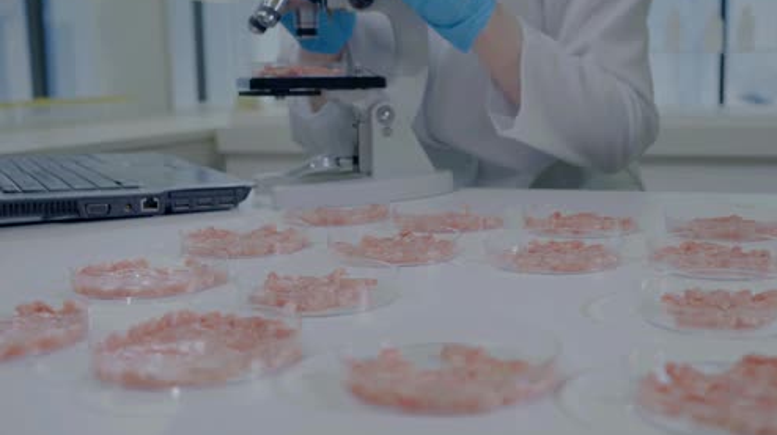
Operator: distance camera the microscope base
In meters, please. No need to be exact.
Robot: About 1.5 m.
Operator: Out of the point at (771, 327) and the point at (578, 0), which one is the farther away?
Robot: The point at (578, 0).
Operator: Which would the camera see as farther away: the point at (195, 288) or the point at (535, 127)?
Robot: The point at (535, 127).
Operator: How far would I have to move to get from the point at (535, 127) to the microscope base at (362, 190) in a straight line in meters? No need to be exact.
Robot: About 0.2 m.
Operator: Not the pixel distance, the real one: how far is the point at (771, 327) from the point at (578, 0) in meters? No need to be exact.
Robot: About 0.8 m.
